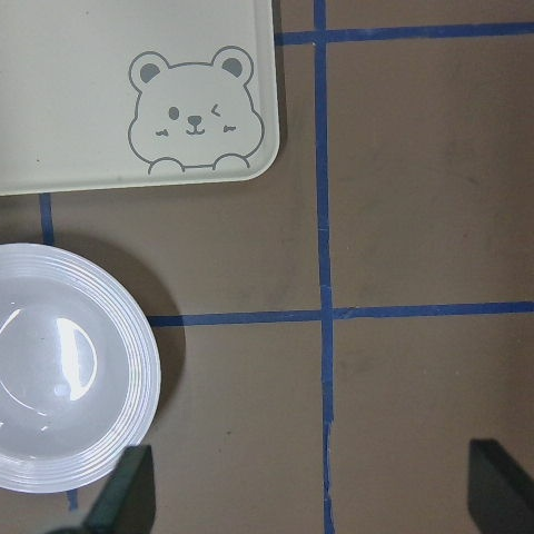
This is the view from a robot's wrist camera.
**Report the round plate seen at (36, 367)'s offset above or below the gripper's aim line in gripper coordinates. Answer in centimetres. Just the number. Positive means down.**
6.9

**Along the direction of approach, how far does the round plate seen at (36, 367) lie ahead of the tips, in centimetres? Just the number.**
30.7

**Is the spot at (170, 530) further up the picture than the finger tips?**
no

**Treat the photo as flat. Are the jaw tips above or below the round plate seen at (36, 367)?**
below

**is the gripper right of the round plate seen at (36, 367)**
yes

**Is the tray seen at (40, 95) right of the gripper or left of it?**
left

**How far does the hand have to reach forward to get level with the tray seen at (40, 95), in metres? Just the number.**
0.299

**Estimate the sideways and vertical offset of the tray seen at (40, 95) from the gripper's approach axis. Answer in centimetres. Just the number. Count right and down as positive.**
-20.7, -17.2

